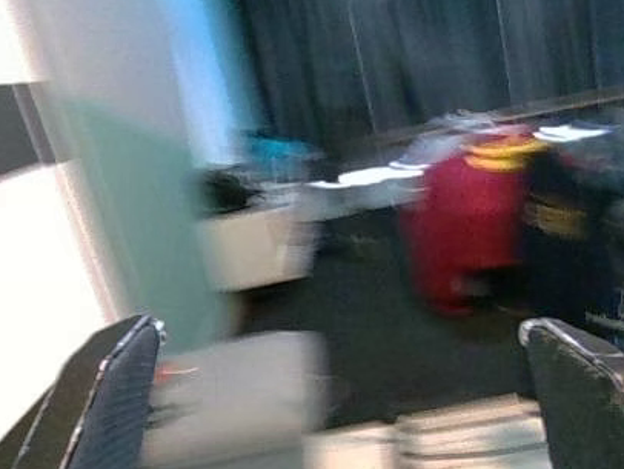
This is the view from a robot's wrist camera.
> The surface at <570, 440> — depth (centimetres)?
Close to 9.1 cm.
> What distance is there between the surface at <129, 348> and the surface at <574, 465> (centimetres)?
They're about 6.9 cm apart.
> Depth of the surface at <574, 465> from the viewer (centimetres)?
Looks like 9.0 cm.
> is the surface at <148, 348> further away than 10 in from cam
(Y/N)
N
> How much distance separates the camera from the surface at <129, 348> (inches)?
I'd estimate 3.8 in.
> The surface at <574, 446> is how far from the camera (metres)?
Close to 0.090 m.
